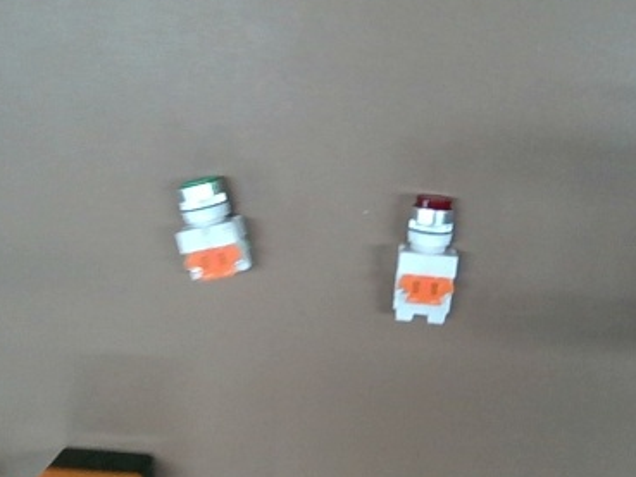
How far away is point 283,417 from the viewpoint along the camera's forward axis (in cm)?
48.8

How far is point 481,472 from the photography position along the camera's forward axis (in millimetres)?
486

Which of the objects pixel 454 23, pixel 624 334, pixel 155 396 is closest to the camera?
pixel 454 23

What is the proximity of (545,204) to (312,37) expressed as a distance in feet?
0.603

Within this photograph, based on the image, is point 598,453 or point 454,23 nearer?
point 454,23

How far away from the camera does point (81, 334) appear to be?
48.5cm

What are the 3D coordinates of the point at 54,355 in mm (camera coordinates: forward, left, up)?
(490, 190, -86)

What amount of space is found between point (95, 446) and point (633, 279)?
0.412 meters

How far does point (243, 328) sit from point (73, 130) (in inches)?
6.72

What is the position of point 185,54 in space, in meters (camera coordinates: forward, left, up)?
(0.437, 0.082, 0.113)

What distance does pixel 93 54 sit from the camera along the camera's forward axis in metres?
0.441

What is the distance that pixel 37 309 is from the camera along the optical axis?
1.583 ft

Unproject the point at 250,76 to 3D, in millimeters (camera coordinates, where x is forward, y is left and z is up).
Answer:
(436, 41, 100)

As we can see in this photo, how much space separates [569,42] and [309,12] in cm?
16.1

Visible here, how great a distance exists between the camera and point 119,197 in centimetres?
46.0

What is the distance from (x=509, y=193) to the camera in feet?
1.442

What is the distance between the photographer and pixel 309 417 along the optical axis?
486mm

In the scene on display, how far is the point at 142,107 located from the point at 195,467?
0.265 metres

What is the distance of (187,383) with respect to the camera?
0.487 meters

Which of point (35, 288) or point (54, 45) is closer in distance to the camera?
point (54, 45)

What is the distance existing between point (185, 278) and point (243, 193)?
0.073 metres

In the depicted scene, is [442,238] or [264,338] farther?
[264,338]

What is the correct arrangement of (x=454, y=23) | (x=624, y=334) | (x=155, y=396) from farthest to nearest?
(x=155, y=396)
(x=624, y=334)
(x=454, y=23)
